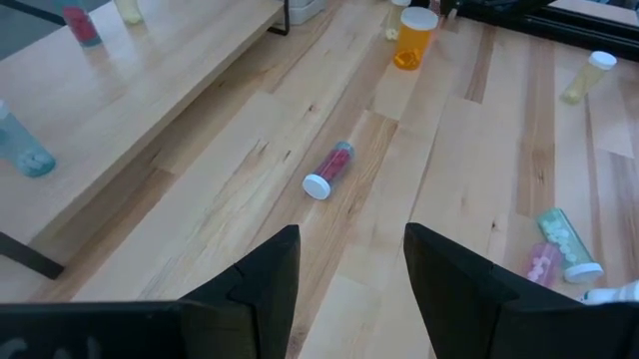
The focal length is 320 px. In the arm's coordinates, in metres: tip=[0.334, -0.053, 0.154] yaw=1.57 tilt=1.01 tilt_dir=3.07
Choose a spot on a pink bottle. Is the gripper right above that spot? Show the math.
Pink bottle: at (329, 172)
Going straight down, the gripper lands at: (315, 342)
Error right in the picture ≈ 0.011 m
Error up in the picture ≈ 0.146 m
Picture right, in the arm's axes = (cos(yaw), sin(yaw)) = (cos(1.57), sin(1.57)) = (0.001, 1.000)
Picture up, in the arm's axes = (-sin(yaw), cos(yaw)) = (-1.000, 0.001)
Move = error right × picture right + error up × picture up = 0.011 × (0.001, 1.000) + 0.146 × (-1.000, 0.001) = (-0.146, 0.011) m
Target = tip + move = (0.334, -0.053) + (-0.146, 0.011) = (0.188, -0.042) m
Length of the move = √((-0.146)² + 0.011²) = 0.146 m
Lined up (within 0.02 m)? 0.146 ≥ 0.02, so no
